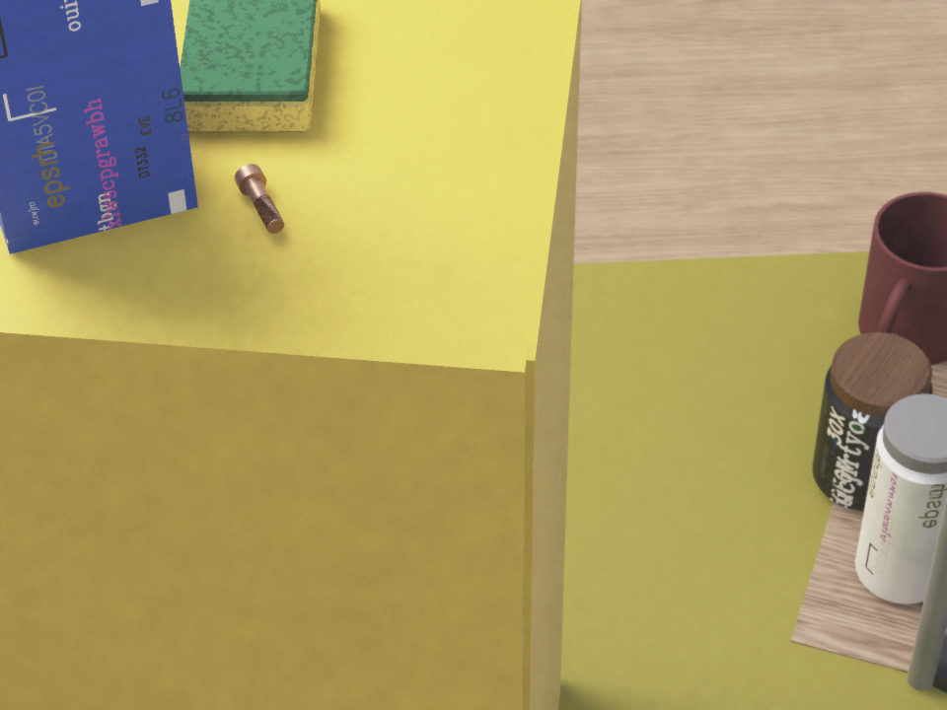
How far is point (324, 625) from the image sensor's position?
42.97 inches

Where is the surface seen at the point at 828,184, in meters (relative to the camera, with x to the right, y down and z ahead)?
(0.425, -0.204, 2.856)

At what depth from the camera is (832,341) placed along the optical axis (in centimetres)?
173.9

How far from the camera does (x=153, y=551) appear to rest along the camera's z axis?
1.064m

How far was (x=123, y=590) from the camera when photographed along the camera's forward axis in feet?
3.571

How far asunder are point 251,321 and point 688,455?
0.744 meters

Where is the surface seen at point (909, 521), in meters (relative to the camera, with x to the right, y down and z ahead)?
(0.276, 0.105, 1.507)

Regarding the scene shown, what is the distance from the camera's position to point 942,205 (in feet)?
5.584

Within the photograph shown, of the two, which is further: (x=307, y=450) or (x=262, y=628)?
(x=262, y=628)

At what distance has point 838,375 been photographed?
1562 mm

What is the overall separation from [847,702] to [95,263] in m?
0.716

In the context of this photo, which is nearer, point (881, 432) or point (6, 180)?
point (6, 180)

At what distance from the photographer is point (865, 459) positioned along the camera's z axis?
158.3 centimetres

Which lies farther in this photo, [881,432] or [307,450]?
[881,432]

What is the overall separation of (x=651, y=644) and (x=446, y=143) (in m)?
0.605

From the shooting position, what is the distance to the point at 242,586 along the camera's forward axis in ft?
3.530

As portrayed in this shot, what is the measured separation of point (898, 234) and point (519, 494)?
0.787m

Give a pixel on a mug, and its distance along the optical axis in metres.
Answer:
[904,284], 1.655 metres
